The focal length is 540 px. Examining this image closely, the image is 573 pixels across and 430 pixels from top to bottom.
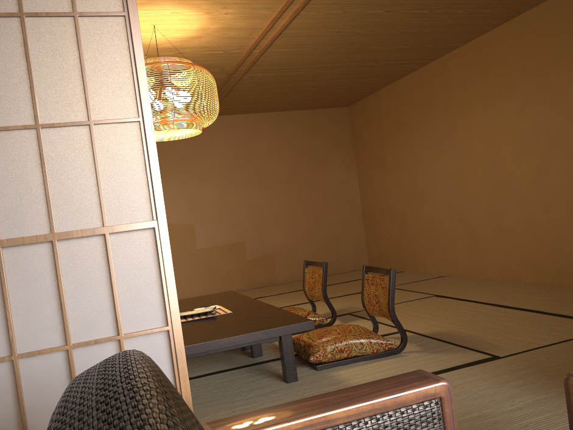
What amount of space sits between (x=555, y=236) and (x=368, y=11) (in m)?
2.59

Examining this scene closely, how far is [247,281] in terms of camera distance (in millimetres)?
7684

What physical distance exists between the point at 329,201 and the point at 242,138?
1609 millimetres

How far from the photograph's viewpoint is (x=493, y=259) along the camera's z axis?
5.70 meters

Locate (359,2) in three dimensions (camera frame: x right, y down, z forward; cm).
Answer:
(55, -161, 414)

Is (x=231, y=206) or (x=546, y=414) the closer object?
(x=546, y=414)

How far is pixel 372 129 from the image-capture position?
772 cm

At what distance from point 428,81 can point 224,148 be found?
292cm

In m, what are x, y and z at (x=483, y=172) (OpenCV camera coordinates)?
(2.06, -0.45, 5.69)

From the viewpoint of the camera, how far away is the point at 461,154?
599 cm

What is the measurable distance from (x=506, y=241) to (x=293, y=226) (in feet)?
10.7

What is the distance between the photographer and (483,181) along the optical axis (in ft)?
18.7

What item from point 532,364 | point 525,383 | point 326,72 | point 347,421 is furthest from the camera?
point 326,72

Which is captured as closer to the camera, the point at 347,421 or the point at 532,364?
the point at 347,421

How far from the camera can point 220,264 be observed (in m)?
7.57

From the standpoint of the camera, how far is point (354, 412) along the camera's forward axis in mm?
1217

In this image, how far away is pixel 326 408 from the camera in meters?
1.21

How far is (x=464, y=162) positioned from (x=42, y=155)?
5.24 meters

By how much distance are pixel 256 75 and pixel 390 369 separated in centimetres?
370

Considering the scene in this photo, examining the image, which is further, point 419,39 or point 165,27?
point 419,39

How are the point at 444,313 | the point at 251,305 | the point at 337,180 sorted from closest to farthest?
the point at 251,305 → the point at 444,313 → the point at 337,180

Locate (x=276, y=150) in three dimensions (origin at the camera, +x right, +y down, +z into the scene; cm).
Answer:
(-14, -95, 792)

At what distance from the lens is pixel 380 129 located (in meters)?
7.54
